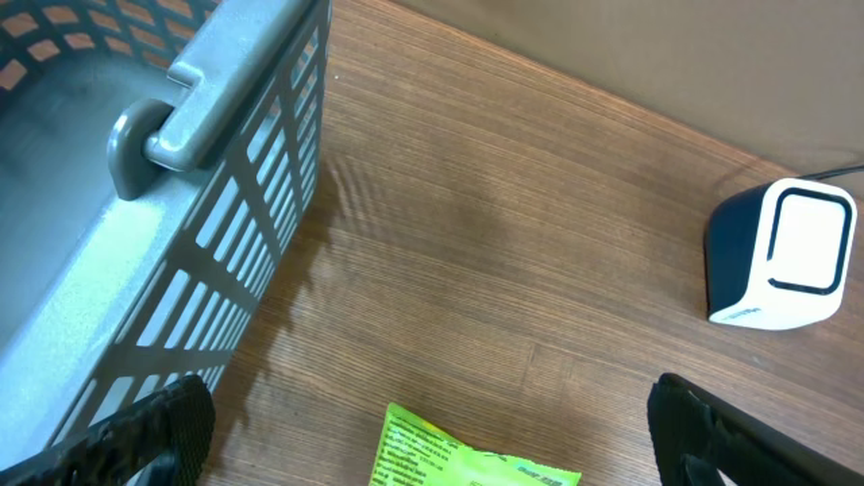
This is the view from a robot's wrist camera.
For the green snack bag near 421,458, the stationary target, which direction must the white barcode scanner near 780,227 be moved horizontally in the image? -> left
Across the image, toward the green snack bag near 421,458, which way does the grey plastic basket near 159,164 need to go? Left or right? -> right
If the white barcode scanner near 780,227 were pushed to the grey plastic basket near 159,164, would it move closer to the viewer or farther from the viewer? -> closer
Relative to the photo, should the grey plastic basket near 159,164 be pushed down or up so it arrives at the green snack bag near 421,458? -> down
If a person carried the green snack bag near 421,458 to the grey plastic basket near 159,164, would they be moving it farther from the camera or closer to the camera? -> closer
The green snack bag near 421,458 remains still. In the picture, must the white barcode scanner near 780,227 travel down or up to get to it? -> down
